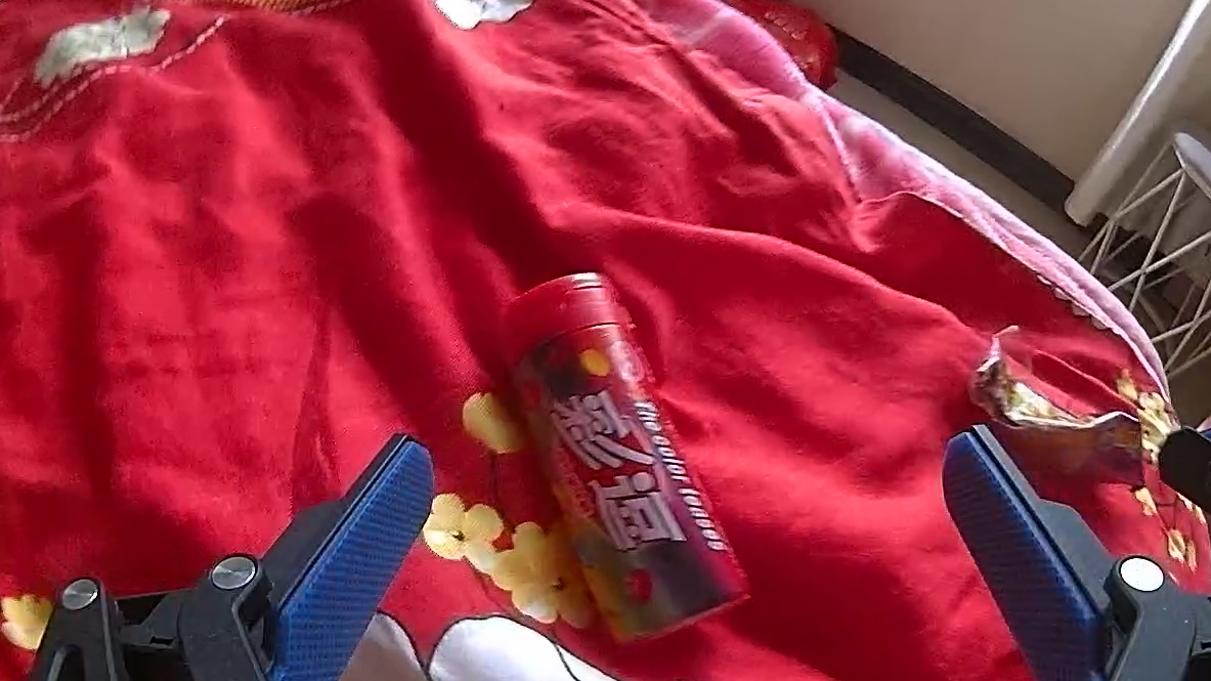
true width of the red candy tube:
31 mm
